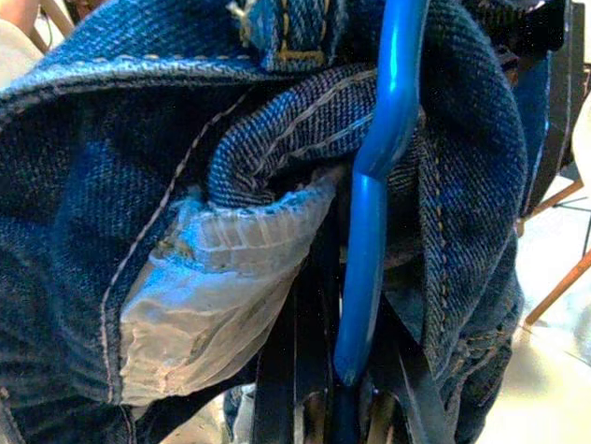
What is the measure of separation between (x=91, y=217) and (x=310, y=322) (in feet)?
0.144

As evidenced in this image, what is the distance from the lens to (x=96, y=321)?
68mm

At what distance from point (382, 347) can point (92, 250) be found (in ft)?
0.182

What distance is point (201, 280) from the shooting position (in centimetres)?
6.2

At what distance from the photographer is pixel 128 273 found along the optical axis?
64 millimetres

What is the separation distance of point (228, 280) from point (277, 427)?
0.024 meters

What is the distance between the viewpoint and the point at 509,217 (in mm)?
73

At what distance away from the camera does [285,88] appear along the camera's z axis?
6.2 centimetres

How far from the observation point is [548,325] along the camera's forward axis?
35.58 inches

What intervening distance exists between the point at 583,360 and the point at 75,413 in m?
1.053

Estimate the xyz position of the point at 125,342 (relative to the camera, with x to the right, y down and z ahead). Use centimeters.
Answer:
(-3.2, 2.3, 7.1)

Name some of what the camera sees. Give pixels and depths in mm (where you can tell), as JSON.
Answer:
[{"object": "hanger", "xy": [374, 184]}, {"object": "denim folds", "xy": [135, 136], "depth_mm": 61}]

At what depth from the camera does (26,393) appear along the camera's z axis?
8.9 centimetres

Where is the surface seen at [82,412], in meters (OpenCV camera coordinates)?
(-0.057, 0.051, 0.102)

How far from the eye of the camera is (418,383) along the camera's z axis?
66mm
